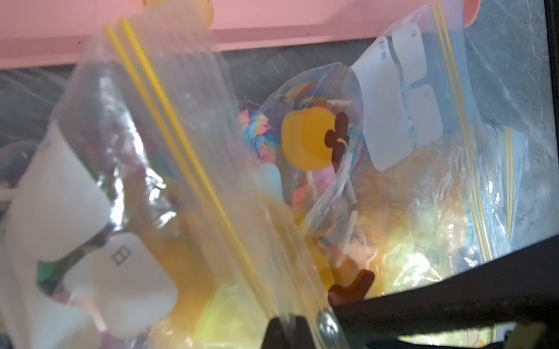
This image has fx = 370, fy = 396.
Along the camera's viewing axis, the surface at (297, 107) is 16.1 cm out.
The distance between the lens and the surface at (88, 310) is 9.9 cm.
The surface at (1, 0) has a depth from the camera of 11.9 cm.
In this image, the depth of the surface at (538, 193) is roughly 37.5 cm.
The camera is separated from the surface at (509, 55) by 33.2 cm.
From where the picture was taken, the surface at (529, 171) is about 36.1 cm away.
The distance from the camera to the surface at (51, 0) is 12.7 cm.
